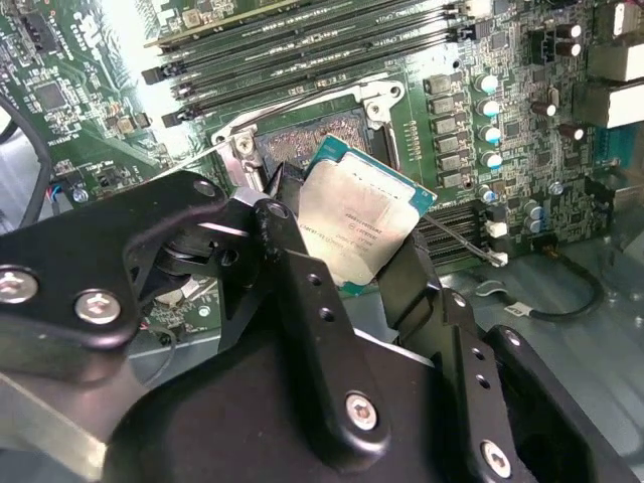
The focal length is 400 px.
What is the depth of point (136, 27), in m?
0.187
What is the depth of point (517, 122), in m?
0.213
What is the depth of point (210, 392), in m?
0.062
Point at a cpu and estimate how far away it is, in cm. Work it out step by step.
Location: (354, 223)
Opposite edges: (301, 189), (400, 247)
Size in the image = √((400 - 301)² + (247 - 189)²) = 115 px
Physical size ≈ 4.3 cm
Distance from the camera = focal length · physical size / size in the image = 400 · 4.3 / 115 = 15.0 cm
